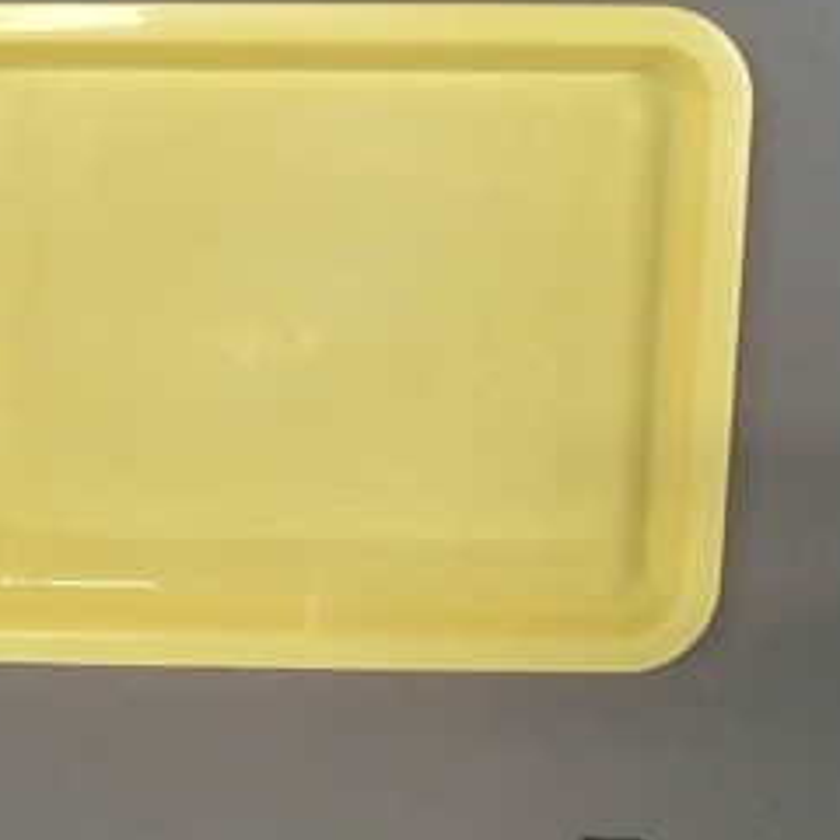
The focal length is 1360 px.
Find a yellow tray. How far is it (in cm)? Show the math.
Location: (313, 320)
Edges: (311, 665), (315, 7)
Size in pixels = sqrt((315 - 311)^2 + (665 - 7)^2) = 658 px
True size: about 26.4 cm
Distance from the camera = focal length * true size / size in pixels = 1360 * 26.4 / 658 = 54.6 cm
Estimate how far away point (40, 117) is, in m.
0.547
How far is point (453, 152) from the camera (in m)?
0.544
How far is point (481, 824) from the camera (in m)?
0.599
